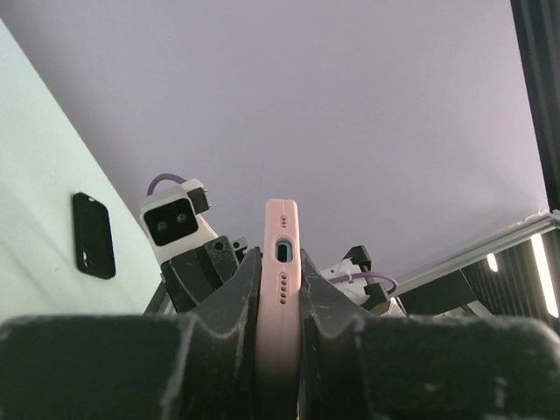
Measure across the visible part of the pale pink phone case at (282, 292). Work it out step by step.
Actual span ≈ 1.1 cm
Edges: (260, 292), (298, 292)
Apparent span = 298 − 260 = 38 px
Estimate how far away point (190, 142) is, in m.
0.766
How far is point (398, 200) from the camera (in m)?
0.848
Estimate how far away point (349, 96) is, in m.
0.756
